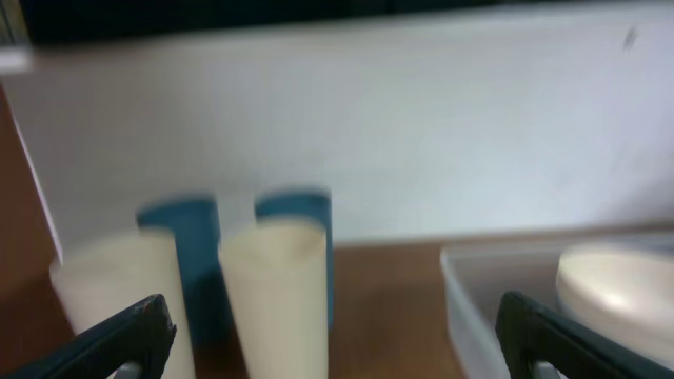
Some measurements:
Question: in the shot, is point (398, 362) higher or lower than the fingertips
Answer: Point (398, 362) is lower in the shot.

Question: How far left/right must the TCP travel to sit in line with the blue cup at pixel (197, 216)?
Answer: Around 15.4 cm left.

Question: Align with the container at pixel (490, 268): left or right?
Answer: Confirmed: right.

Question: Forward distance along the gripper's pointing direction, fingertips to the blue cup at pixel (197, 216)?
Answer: The blue cup at pixel (197, 216) is 25.0 cm ahead.

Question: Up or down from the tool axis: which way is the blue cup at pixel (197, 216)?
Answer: For pointing at the blue cup at pixel (197, 216), the required vertical shift in gripper coordinates is down.

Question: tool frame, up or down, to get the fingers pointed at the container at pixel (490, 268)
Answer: To aim directly at the container at pixel (490, 268), the end effector must shift, in its own frame, down.

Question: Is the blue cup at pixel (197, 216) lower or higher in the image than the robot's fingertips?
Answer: In the image, the blue cup at pixel (197, 216) appears higher than the robot's fingertips.

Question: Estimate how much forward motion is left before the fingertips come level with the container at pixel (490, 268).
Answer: Approximately 23.9 cm.

